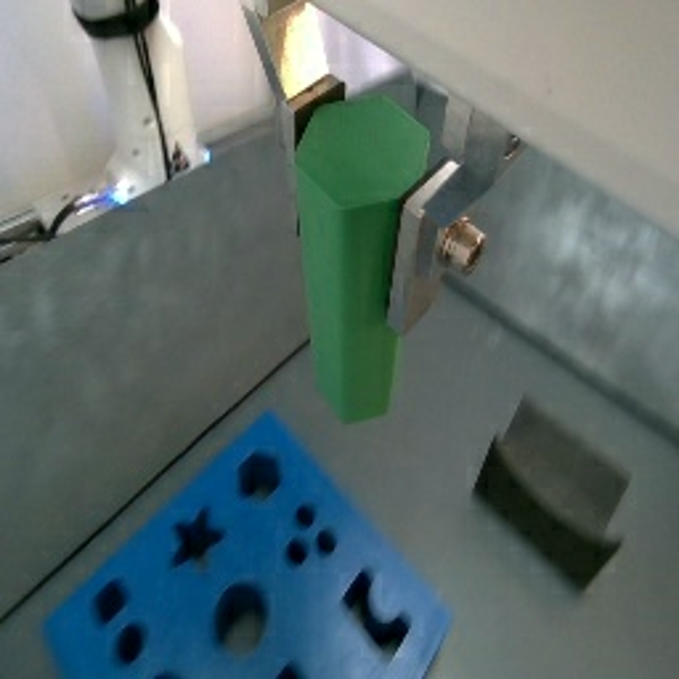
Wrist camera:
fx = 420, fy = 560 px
The spot at pixel (x=521, y=643) nearer to the lens than the spot at pixel (x=261, y=247)? Yes
please estimate depth for the spot at pixel (x=370, y=444)
Give it in cm. Just the number. 48.1
Which one's nearer, the spot at pixel (x=492, y=452) or the spot at pixel (x=436, y=38)? spot at pixel (x=436, y=38)
Estimate the depth separation of the spot at pixel (x=189, y=139) relative to the spot at pixel (x=83, y=489). Give it in cm. Just the number. 21.3
Roughly how far is the spot at pixel (x=492, y=452) from the spot at pixel (x=83, y=489) in the actual scene in cm? Just the number. 39.8
